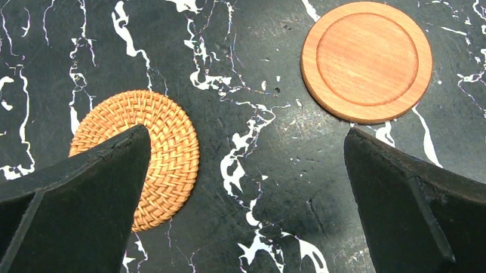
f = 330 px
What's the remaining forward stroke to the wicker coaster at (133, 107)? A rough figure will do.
6 cm
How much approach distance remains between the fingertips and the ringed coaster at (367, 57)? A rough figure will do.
8 cm
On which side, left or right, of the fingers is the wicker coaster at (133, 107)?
Left
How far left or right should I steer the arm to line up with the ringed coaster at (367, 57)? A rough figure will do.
Right 8 cm
